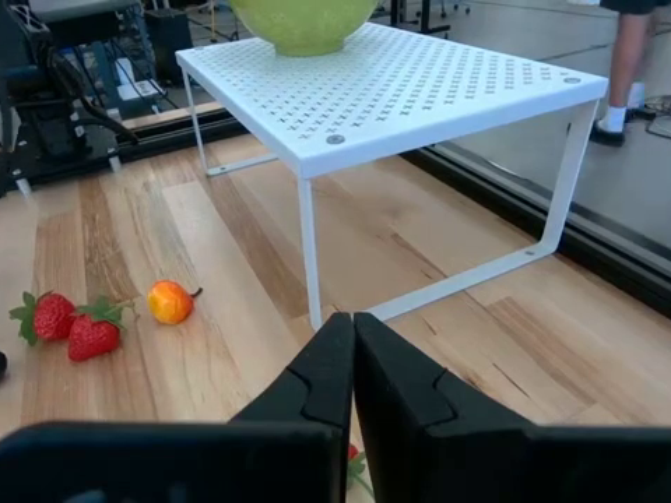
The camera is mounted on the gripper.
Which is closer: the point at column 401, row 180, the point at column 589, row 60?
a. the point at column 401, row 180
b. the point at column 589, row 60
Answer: a.
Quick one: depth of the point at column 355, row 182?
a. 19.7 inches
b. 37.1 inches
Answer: a.
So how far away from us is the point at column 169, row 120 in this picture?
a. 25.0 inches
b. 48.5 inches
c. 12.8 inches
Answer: a.
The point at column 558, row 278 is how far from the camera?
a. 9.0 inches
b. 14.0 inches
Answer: b.
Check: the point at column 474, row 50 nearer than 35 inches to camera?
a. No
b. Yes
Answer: b.
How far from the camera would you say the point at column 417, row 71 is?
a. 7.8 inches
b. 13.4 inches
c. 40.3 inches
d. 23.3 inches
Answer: b.
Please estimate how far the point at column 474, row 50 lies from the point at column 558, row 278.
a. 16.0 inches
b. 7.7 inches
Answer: b.
